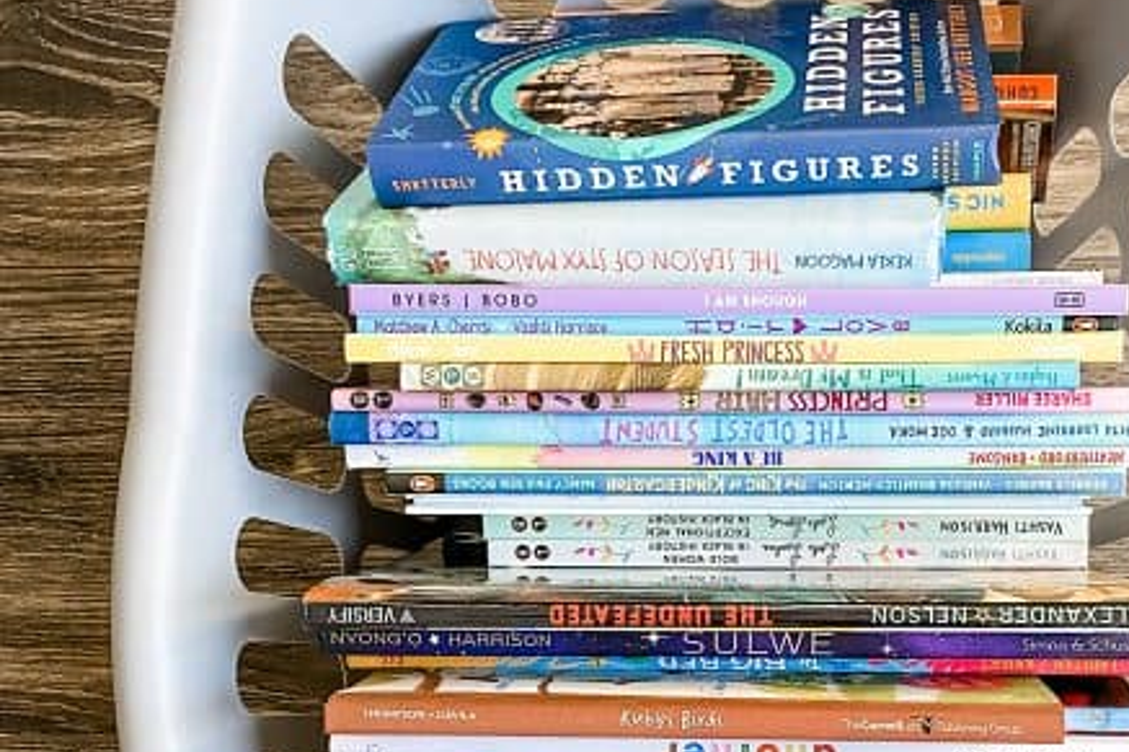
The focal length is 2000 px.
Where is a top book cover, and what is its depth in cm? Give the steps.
Position in the image: (693, 104)
Endpoints: (378, 125), (993, 89)
Apparent size = sqrt((993 - 378)^2 + (125 - 89)^2) = 616 px
Real size ≈ 21.2 cm
Distance from the camera = focal length * real size / apparent size = 2000 * 21.2 / 616 = 68.8 cm
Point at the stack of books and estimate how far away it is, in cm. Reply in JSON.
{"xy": [737, 714], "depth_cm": 68.0}
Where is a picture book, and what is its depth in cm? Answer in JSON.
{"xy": [722, 605], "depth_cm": 67.6}
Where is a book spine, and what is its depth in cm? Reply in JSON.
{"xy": [724, 642], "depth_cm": 67.9}
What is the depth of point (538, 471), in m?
0.685
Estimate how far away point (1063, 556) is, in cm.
70.2
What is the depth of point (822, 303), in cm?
67.1
